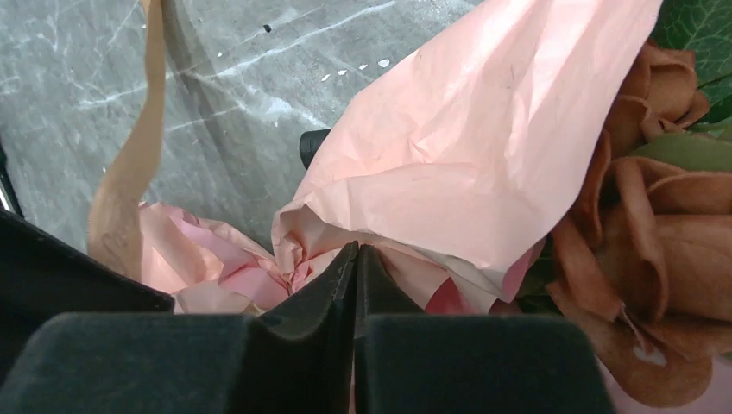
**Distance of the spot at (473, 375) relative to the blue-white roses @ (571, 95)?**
I don't see any blue-white roses in this image.

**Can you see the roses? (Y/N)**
Y

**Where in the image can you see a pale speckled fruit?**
No pale speckled fruit in view, so I can't say.

